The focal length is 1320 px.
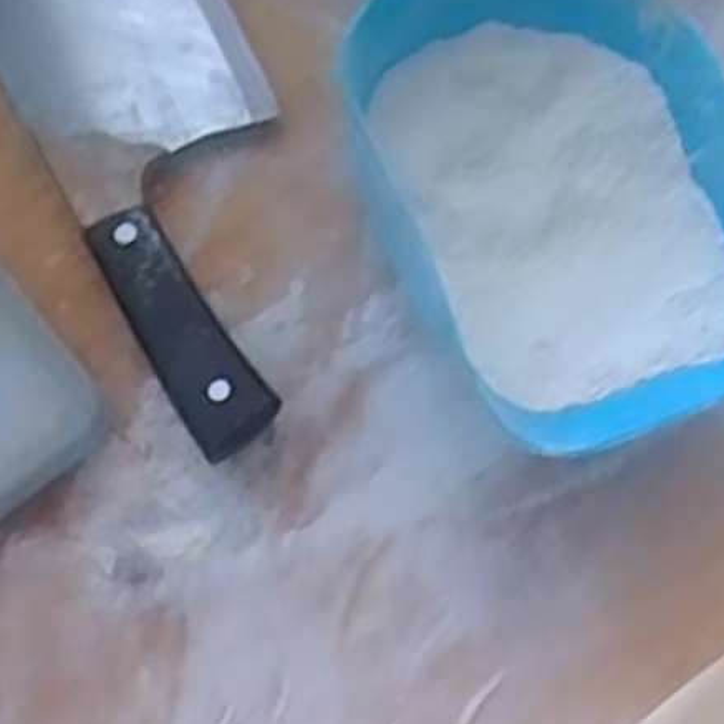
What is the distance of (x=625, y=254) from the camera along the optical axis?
455 millimetres

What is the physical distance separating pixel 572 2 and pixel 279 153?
0.119 meters

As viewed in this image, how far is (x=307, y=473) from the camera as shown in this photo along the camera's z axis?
456mm

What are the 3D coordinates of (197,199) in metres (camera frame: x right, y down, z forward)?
(-0.060, -0.059, 0.488)

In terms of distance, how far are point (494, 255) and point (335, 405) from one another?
0.248 feet

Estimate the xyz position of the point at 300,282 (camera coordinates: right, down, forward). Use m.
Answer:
(-0.022, -0.028, 0.479)

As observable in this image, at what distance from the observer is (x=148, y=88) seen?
495mm

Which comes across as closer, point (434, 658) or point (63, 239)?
point (434, 658)

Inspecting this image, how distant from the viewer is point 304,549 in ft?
1.463

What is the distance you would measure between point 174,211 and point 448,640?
0.184m

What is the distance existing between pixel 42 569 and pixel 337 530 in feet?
0.329

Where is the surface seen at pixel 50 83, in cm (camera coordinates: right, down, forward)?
(-11.6, -10.3, 50.3)

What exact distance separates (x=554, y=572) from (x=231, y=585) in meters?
0.110

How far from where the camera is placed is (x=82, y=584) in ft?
1.450

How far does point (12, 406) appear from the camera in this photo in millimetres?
441

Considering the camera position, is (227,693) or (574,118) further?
(574,118)

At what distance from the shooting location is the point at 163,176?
490 millimetres

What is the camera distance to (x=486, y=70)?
19.36 inches

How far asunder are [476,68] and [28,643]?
0.845 feet

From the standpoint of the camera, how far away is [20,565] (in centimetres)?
44.3
